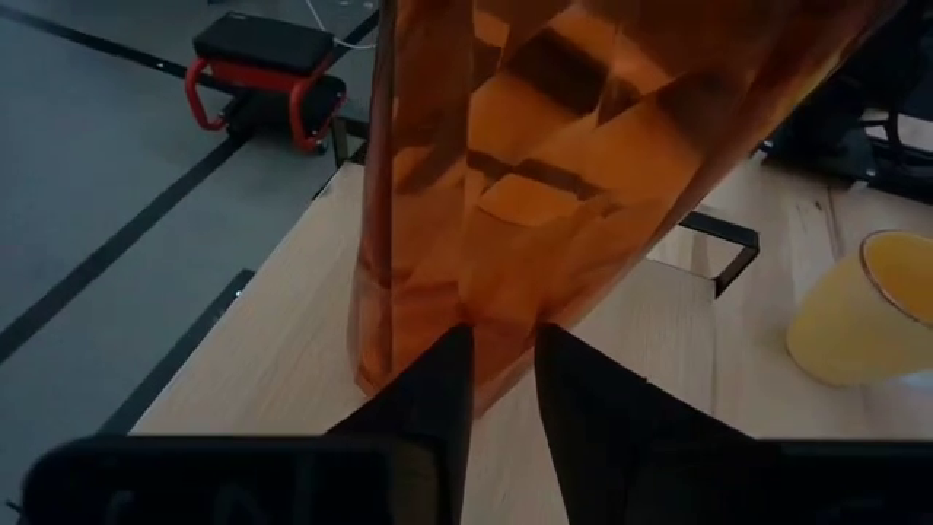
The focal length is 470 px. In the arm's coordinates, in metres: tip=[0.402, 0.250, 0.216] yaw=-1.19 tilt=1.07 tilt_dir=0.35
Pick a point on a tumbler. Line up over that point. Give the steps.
Tumbler: at (585, 161)
Going straight down, the gripper lands at: (510, 360)
Offset right in the image ≈ 0.009 m
Offset up in the image ≈ 0.014 m
Image right, in the arm's axes = (cos(yaw), sin(yaw)) = (cos(-1.19), sin(-1.19)) = (0.372, -0.928)
Image up, in the arm's axes = (-sin(yaw), cos(yaw)) = (0.928, 0.372)
Move = offset right · image right + offset up · image up = 0.009 · (0.372, -0.928) + 0.014 · (0.928, 0.372) = (0.016, -0.003) m
Goal = tip + move = (0.402, 0.250) + (0.016, -0.003) = (0.418, 0.247) m
Length of the move = √(0.016² + (-0.003)²) = 0.016 m
Lined up before the move (within 0.02 m)? 0.016 < 0.02, so yes
